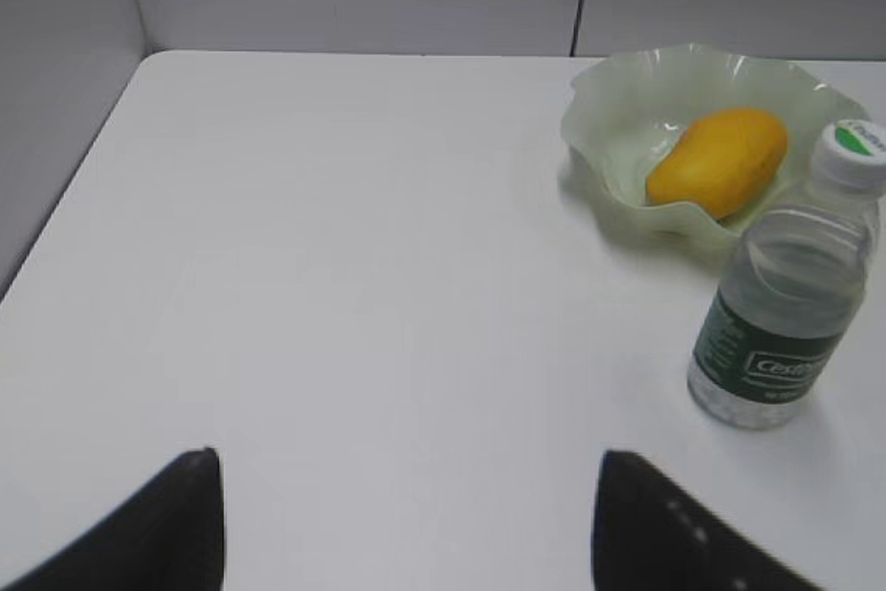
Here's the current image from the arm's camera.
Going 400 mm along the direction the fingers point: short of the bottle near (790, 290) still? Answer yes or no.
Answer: no
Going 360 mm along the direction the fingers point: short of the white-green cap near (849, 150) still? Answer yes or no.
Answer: no
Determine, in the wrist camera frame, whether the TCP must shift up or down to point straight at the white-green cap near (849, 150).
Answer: Move up in the image.
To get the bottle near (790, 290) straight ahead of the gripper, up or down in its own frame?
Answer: Move the gripper down.
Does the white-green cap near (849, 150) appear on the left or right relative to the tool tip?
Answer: Right, that's it.
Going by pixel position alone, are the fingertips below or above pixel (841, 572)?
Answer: The fingertips appear above pixel (841, 572) in the 2D image.
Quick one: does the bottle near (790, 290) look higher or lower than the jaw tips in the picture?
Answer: The bottle near (790, 290) is higher in the picture.
